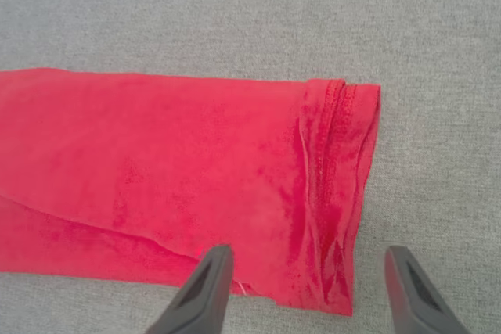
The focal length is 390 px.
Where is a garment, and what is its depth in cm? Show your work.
Location: (45, 170)
Edge pixels: (85, 276), (102, 73)
Size in the image = sqrt((102 - 85)^2 + (276 - 73)^2) = 204 px
Actual size: about 12.7 cm
Distance = focal length * actual size / size in the image = 390 * 12.7 / 204 = 24.3 cm
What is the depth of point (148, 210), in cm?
21.2
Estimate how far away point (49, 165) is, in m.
0.23
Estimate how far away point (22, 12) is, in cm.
31.1
